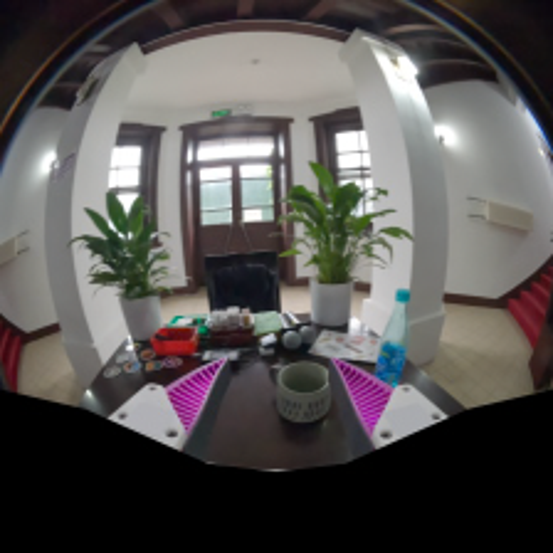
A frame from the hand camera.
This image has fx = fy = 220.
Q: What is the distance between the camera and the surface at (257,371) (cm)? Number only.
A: 49.1
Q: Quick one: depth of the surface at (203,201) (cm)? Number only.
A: 354.3
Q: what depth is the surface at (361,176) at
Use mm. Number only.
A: 3036
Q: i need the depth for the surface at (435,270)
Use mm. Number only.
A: 1112
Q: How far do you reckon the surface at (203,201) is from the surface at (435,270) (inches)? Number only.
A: 142.4
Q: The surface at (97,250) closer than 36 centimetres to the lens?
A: No.
